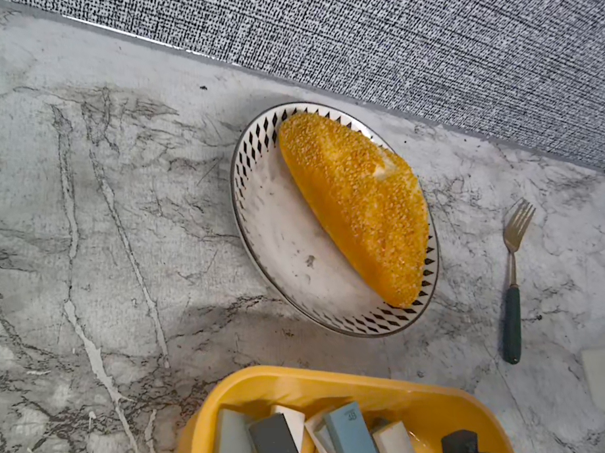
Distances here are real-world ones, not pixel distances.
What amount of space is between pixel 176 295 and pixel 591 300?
50.7 centimetres

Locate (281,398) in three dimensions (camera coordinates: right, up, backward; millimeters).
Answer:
(-15, -108, -291)

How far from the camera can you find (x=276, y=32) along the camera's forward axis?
0.462 m

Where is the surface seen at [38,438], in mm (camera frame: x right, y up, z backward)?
(-151, -115, -217)

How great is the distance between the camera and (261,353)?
1.070ft

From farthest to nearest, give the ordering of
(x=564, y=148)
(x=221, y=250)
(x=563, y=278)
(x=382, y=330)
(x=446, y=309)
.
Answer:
1. (x=564, y=148)
2. (x=563, y=278)
3. (x=446, y=309)
4. (x=382, y=330)
5. (x=221, y=250)

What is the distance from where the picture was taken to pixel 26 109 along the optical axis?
0.298 m

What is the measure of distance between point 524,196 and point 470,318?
0.210 metres

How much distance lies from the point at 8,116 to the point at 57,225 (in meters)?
0.088

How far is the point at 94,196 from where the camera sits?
30.1cm

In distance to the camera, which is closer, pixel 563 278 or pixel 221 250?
pixel 221 250

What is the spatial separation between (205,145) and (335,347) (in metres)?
0.191

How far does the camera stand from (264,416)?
0.295 m

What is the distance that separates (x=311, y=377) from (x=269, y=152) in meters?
0.190

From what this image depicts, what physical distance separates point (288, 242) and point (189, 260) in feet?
0.290

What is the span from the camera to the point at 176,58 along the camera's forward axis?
0.403 metres

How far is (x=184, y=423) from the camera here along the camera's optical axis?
27.2 cm

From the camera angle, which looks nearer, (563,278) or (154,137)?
(154,137)

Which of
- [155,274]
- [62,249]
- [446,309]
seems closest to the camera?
[62,249]

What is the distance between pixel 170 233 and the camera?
324mm

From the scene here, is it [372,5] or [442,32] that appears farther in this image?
[442,32]

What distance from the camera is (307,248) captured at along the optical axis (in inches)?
15.09

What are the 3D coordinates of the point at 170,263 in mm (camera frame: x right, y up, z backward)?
(-98, -25, -313)
